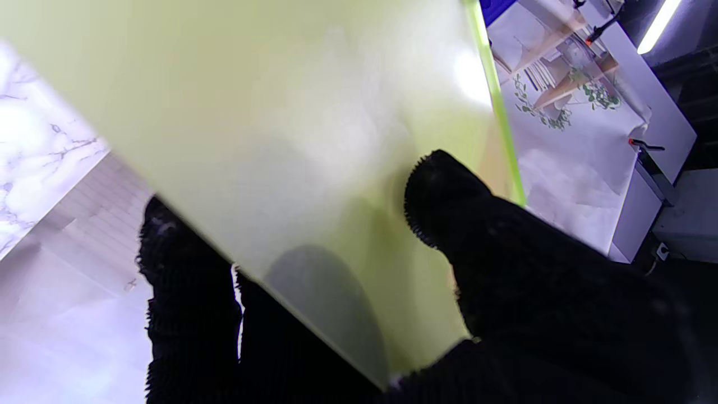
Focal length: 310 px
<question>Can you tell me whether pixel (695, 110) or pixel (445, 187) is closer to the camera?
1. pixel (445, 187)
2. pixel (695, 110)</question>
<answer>1. pixel (445, 187)</answer>
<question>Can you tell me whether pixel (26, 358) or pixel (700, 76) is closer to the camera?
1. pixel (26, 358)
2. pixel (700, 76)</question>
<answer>1. pixel (26, 358)</answer>
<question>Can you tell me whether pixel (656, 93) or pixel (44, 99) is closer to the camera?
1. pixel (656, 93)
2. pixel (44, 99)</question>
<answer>2. pixel (44, 99)</answer>
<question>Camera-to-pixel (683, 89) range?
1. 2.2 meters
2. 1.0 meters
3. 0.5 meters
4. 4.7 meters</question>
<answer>1. 2.2 meters</answer>
